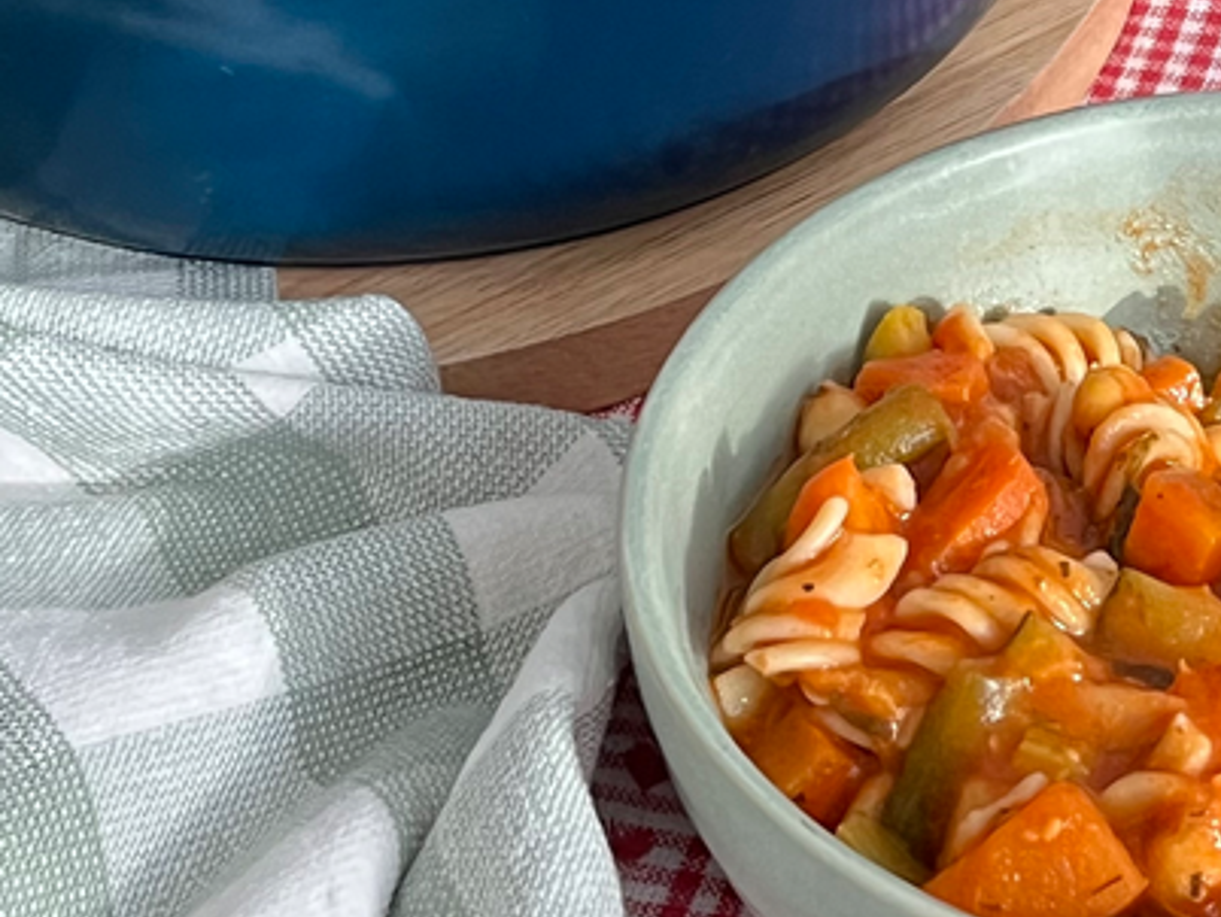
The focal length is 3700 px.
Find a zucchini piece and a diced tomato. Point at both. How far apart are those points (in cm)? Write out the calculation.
Zucchini piece: at (946, 754), depth ≈ 41.1 cm
Diced tomato: at (973, 502), depth ≈ 44.2 cm
Gap in the image plane ≈ 2.7 cm
Depth gap = 44.2 - 41.1 = 3.1 cm
Total distance = sqrt(gap in the image plane^2 + depth gap^2) = sqrt(2.7^2 + 3.1^2) = 4.1 cm
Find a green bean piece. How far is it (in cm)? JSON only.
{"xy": [858, 438], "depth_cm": 44.9}
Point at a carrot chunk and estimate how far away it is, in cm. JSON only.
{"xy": [1049, 872], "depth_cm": 39.3}
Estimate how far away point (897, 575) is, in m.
0.438
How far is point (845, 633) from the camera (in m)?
0.426
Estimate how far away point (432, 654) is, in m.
0.468
